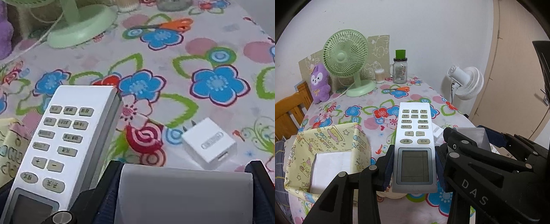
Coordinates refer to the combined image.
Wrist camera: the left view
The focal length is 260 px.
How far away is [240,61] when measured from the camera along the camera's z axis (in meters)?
0.366

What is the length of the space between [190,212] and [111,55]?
0.398m

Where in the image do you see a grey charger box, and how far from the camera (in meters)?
(183, 222), 0.096 meters

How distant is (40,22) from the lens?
66.9 centimetres

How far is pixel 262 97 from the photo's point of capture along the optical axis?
1.007 ft

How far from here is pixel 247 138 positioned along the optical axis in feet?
0.890

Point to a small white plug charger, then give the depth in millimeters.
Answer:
[209,145], 252 millimeters

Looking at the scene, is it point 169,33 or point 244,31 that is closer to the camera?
point 244,31

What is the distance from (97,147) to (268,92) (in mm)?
260

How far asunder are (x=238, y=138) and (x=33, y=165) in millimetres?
219

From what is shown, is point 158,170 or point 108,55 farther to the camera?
point 108,55

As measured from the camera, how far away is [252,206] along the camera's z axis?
0.092m

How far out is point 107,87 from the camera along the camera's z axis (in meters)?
0.152

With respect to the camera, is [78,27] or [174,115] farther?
[78,27]

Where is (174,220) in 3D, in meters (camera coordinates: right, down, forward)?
(0.013, 0.043, 0.097)

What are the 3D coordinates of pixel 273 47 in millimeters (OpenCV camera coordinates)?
(216, -104, 373)

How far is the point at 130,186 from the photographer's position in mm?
107

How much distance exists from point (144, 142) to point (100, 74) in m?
0.172

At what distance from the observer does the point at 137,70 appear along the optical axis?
0.412 m
